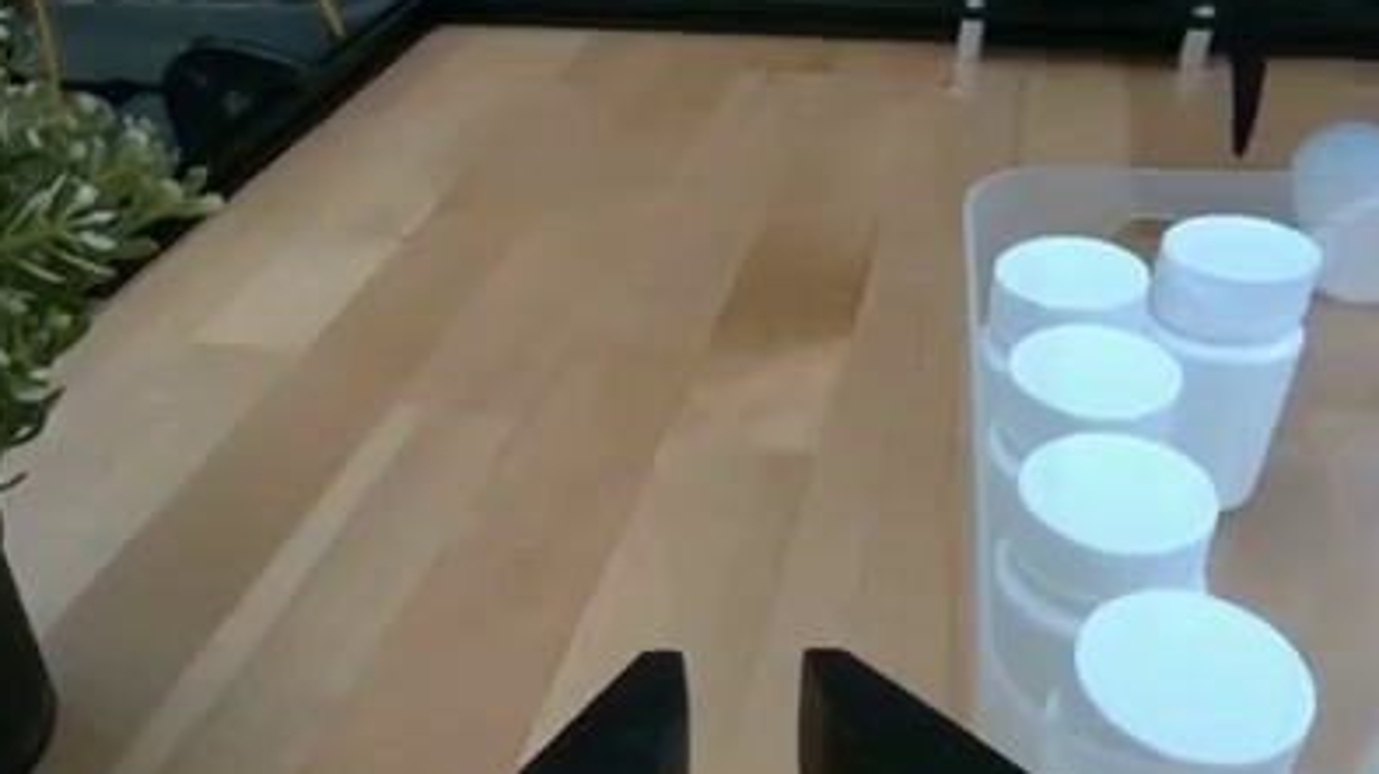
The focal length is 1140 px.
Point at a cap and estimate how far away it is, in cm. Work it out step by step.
Location: (1240, 264)
Edges: (1158, 268), (1311, 290)
Apparent size = √((1311 - 1158)² + (290 - 268)²) = 155 px
Actual size ≈ 3.5 cm
Distance from the camera = focal length × actual size / apparent size = 1140 × 3.5 / 155 = 25.7 cm
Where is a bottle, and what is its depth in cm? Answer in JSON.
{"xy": [1184, 695], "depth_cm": 17.9}
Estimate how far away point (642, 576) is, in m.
0.311
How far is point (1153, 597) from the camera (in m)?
0.195
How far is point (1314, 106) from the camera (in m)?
0.509
